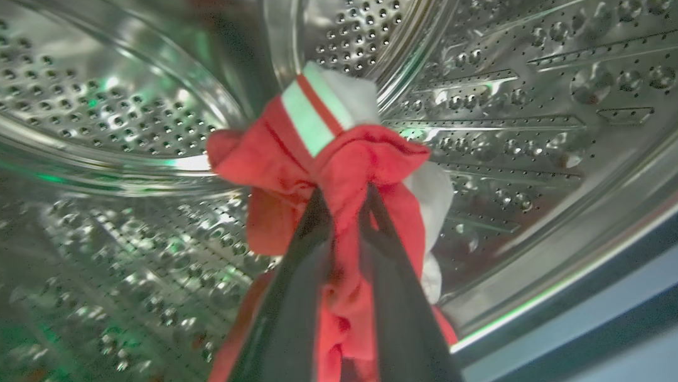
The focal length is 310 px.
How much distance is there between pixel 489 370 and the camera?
6.50 inches

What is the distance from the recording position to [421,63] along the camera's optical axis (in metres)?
0.36

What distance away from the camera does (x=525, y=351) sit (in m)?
0.16

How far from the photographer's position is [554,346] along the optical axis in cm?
15.0

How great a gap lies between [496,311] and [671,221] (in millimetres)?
94

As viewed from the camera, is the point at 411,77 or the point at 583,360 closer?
the point at 583,360

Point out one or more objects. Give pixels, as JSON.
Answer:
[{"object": "red garment", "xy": [342, 163]}, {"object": "washing machine", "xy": [581, 82]}]

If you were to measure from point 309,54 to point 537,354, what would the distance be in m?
0.32

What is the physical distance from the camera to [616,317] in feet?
0.44

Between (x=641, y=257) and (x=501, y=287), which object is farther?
(x=501, y=287)

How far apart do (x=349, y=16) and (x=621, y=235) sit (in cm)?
29.5

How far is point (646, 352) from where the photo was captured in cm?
12.0

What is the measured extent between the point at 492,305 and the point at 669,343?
0.260 ft

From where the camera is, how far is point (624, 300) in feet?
0.44

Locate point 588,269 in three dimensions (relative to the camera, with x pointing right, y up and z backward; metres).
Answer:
(0.126, -0.040, -0.150)

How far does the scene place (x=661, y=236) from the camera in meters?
0.13

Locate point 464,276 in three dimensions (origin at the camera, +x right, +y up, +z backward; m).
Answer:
(0.086, -0.059, -0.211)
